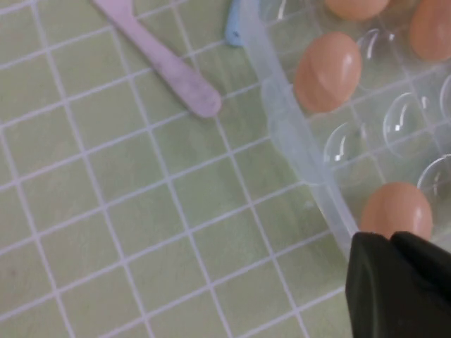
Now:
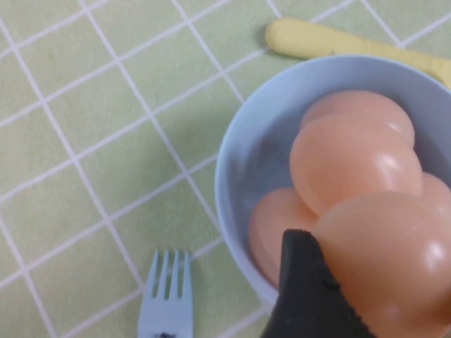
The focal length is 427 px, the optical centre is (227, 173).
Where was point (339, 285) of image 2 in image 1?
on the gripper
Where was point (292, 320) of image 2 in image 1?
on the gripper
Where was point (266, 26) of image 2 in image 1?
out of view
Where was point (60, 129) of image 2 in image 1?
out of view
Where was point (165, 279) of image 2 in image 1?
out of view
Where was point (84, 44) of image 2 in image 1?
out of view
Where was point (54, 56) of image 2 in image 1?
out of view
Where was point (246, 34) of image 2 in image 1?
out of view
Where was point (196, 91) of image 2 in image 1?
out of view
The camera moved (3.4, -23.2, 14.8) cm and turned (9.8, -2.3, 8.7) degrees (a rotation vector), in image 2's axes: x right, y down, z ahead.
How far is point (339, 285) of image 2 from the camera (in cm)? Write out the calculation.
Match in image 1: it moves with the camera, so can't triangulate
Depth ≈ 8.4 cm
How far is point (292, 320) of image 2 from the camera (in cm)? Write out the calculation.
Match in image 1: it moves with the camera, so can't triangulate
Depth ≈ 6.9 cm
